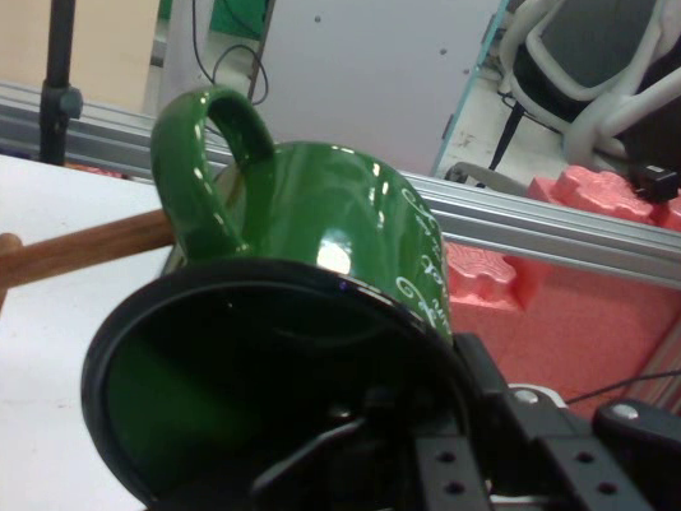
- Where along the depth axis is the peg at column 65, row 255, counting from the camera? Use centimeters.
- Maybe 18.9cm.
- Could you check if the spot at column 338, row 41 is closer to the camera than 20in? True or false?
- False.
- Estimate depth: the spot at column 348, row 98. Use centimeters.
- That's 112.9cm.
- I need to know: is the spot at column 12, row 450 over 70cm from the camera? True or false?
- False.
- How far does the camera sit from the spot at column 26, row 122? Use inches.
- About 33.0in from the camera.
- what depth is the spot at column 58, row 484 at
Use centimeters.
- Around 45.1cm.
